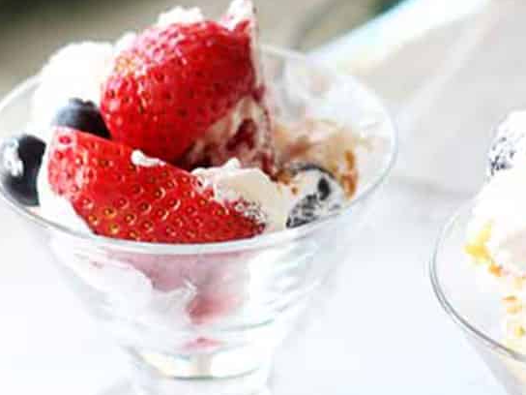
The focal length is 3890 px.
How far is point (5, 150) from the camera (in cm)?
70.2
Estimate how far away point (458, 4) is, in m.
0.876
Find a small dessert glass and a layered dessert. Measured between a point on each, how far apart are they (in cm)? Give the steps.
Small dessert glass: at (207, 335), depth ≈ 69.6 cm
Layered dessert: at (186, 136), depth ≈ 69.2 cm
Difference in the image plane ≈ 3.6 cm
Depth difference = 69.6 − 69.2 = 0.4 cm
Straight-line distance = √(difference in the image plane² + depth difference²) = √(3.6² + 0.4²) = 3.6 cm
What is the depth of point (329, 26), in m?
0.875
